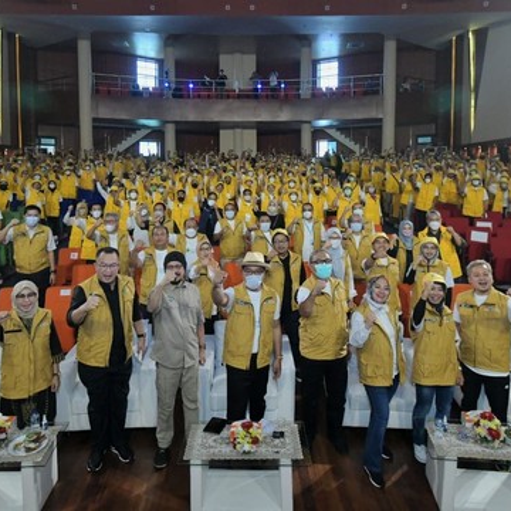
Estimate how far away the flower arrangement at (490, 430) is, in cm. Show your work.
Endpoints: (488, 411), (488, 444)
Physical size ~ 21.6 cm
Size in pixels = 444 - 411 = 33 px
Focal length ~ 600 px
Distance = focal length * physical size / size in pixels = 600 * 21.6 / 33 = 392.7 cm
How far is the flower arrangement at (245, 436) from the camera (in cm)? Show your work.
Endpoints: (228, 436), (262, 436)
Physical size ~ 22.4 cm
Size in pixels = 262 - 228 = 34 px
Distance = focal length * physical size / size in pixels = 600 * 22.4 / 34 = 395.3 cm
